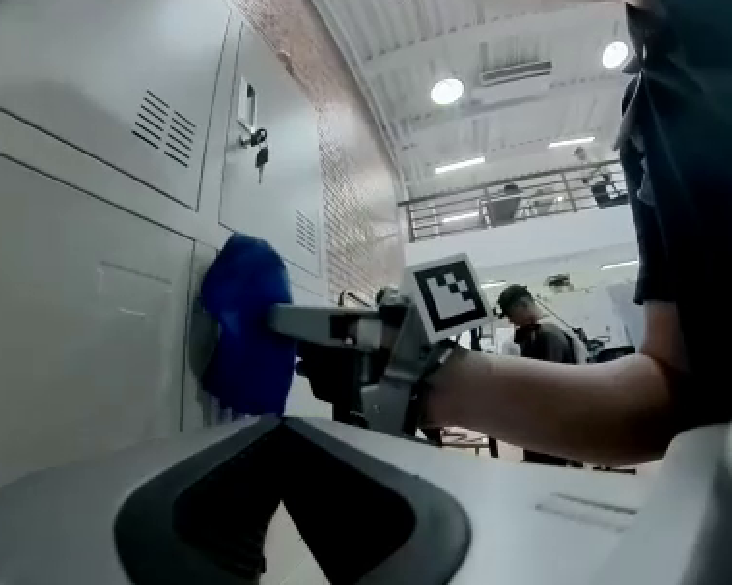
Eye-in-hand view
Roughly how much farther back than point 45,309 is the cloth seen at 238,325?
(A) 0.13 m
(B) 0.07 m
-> (A) 0.13 m
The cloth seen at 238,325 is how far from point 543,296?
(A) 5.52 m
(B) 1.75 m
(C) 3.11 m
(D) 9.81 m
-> (A) 5.52 m
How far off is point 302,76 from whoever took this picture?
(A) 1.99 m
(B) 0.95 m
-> (A) 1.99 m
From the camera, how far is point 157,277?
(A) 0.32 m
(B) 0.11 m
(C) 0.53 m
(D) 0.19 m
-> (D) 0.19 m
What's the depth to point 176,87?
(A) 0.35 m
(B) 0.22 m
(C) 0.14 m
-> (B) 0.22 m
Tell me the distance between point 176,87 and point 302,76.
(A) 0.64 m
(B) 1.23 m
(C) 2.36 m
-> (C) 2.36 m
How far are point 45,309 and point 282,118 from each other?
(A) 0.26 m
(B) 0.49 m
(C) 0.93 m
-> (B) 0.49 m
